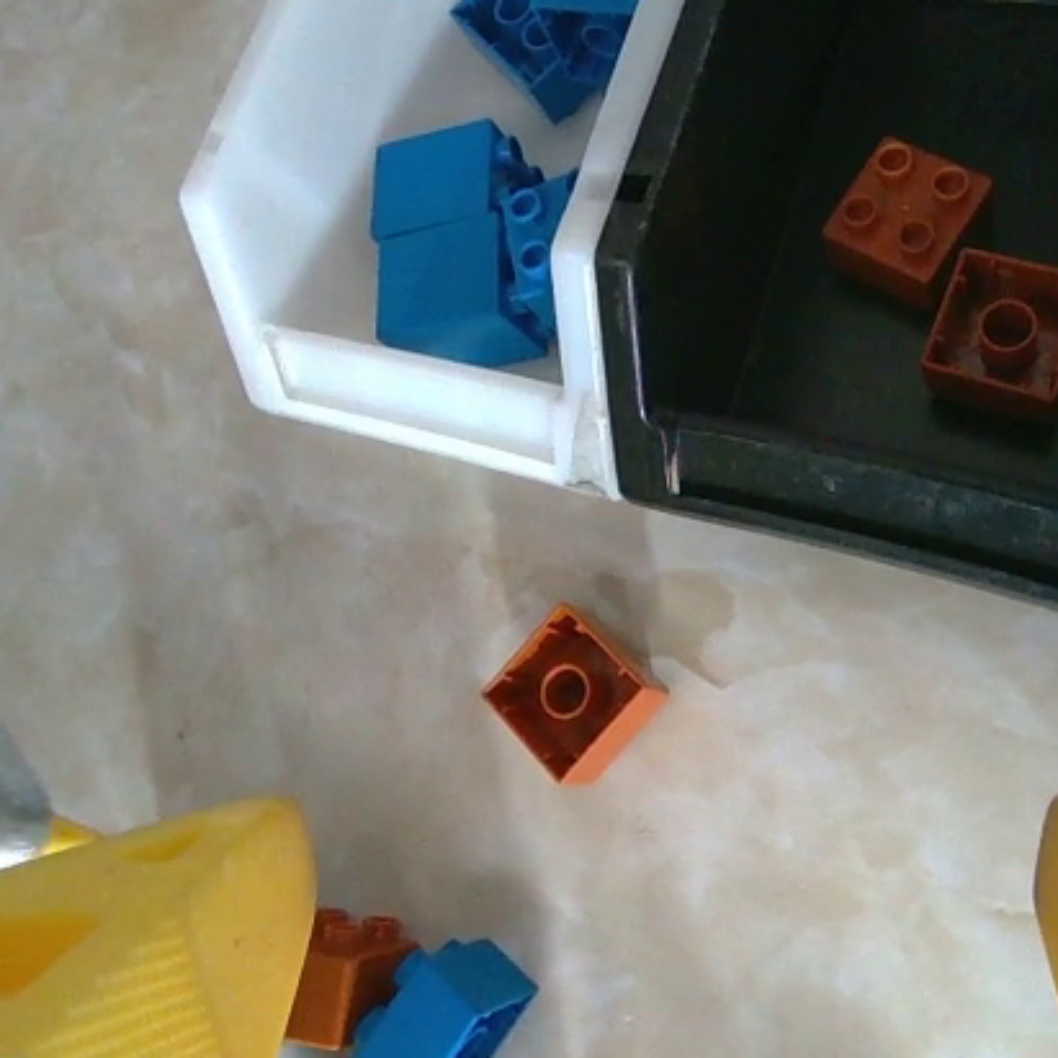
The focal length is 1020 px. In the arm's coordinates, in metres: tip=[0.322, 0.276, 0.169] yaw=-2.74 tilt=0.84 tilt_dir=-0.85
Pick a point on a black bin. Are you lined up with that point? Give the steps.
Black bin: at (876, 482)
Going straight down, the gripper lands at: (899, 830)
Gap right in the picture ~ 0.006 m, ignoring height (the point only appears left of the landing spot because of the viewpoint)
Gap up in the picture ~ 0.071 m
Picture right, in the arm's axes = (cos(yaw), sin(yaw)) = (cos(-2.74), sin(-2.74)) = (-0.920, -0.391)
Picture up, in the arm's axes = (-sin(yaw), cos(yaw)) = (0.391, -0.920)
Move = gap right * picture right + gap up * picture up = 0.006 * (-0.920, -0.391) + 0.071 * (0.391, -0.920) = (0.022, -0.068) m
Target = tip + move = (0.322, 0.276) + (0.022, -0.068) = (0.344, 0.208) m
Distance to move = sqrt(0.022**2 + (-0.068)**2) = 0.071 m
Lined up (within 0.02 m)? 0.071 >= 0.02, so no
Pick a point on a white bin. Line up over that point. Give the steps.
White bin: at (400, 384)
Going straight down, the gripper lands at: (899, 830)
Gap right in the picture ~ -0.115 m
Gap up in the picture ~ 0.111 m
Picture right, in the arm's axes = (cos(yaw), sin(yaw)) = (cos(-2.74), sin(-2.74)) = (-0.920, -0.391)
Picture up, in the arm's axes = (-sin(yaw), cos(yaw)) = (0.391, -0.920)
Move = gap right * picture right + gap up * picture up = -0.115 * (-0.920, -0.391) + 0.111 * (0.391, -0.920) = (0.149, -0.057) m
Target = tip + move = (0.322, 0.276) + (0.149, -0.057) = (0.471, 0.219) m
Distance to move = sqrt(0.149**2 + (-0.057)**2) = 0.160 m
Already lined up (within 0.02 m)? 0.160 >= 0.02, so no
